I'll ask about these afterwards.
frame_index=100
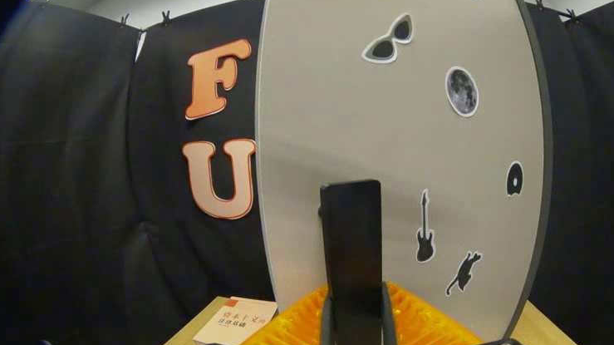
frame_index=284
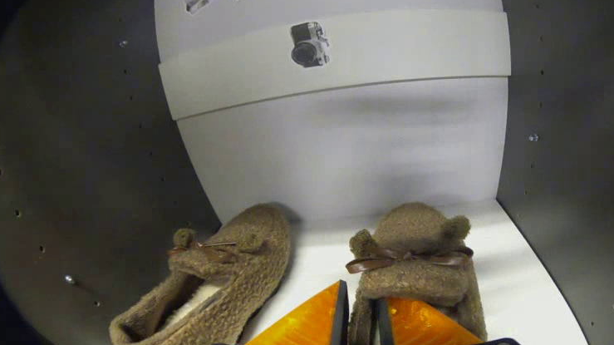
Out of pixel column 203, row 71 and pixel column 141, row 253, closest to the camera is pixel column 141, row 253.
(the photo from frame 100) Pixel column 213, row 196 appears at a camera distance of 86.9 centimetres.
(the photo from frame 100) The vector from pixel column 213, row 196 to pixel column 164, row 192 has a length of 22.9 centimetres.
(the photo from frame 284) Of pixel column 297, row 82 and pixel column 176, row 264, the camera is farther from pixel column 297, row 82.
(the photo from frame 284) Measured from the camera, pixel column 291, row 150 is 25.7 centimetres away.
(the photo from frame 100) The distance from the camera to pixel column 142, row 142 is 93.2 centimetres.
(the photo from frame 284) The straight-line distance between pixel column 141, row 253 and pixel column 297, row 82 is 21.8 centimetres.
